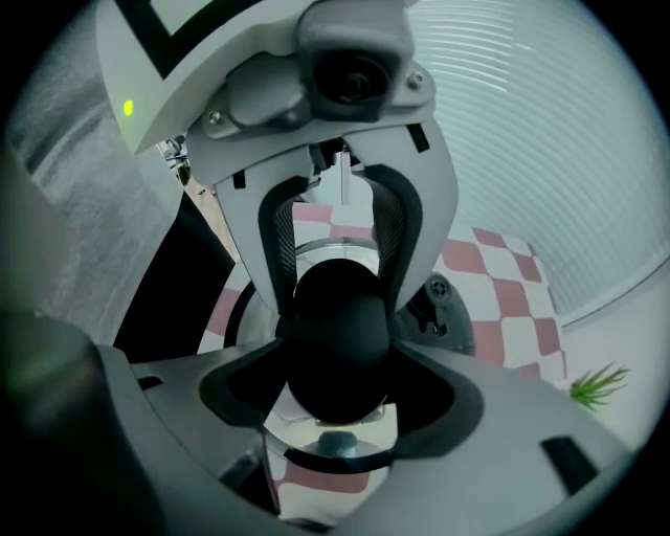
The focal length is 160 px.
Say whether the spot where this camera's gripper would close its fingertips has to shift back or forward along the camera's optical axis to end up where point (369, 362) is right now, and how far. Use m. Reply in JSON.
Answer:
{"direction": "back", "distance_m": 0.034}

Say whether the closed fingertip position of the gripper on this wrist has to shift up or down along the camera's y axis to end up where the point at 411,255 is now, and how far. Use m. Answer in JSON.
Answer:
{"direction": "up", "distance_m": 0.058}

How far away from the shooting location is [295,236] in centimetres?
24.5

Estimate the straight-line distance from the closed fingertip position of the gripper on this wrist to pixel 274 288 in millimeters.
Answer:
52

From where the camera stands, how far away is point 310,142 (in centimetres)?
6.4

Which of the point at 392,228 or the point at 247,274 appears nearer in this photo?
the point at 392,228

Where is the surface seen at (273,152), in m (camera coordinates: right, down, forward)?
(-0.031, -0.055, 0.065)

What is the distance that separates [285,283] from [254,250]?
32 millimetres

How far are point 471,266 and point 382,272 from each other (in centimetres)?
20.4

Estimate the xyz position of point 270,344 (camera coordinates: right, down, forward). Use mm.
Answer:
(-35, 42, 73)

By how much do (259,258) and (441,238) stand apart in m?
0.117

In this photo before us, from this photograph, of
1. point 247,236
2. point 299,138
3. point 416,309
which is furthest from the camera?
point 416,309

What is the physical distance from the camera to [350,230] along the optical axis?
24.8 centimetres

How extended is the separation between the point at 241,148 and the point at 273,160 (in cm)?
1.8

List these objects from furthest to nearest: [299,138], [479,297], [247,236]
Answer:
1. [479,297]
2. [247,236]
3. [299,138]

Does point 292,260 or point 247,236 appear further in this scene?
point 292,260

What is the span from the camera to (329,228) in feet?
0.825

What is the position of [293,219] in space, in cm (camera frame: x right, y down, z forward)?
(-7.8, -7.9, 26.8)

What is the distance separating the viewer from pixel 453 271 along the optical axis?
7.89 inches

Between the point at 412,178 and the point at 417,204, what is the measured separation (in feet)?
0.047

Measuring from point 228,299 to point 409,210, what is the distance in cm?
22.8

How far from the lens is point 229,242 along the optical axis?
1291 millimetres

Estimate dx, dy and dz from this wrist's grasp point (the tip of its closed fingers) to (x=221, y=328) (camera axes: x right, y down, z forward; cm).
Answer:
(-14.0, 2.8, 6.0)

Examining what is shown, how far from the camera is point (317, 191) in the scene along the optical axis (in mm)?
1165

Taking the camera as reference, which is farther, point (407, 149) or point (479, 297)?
point (479, 297)

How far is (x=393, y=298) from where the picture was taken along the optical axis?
0.352 ft

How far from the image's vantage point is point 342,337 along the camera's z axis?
3.16 inches
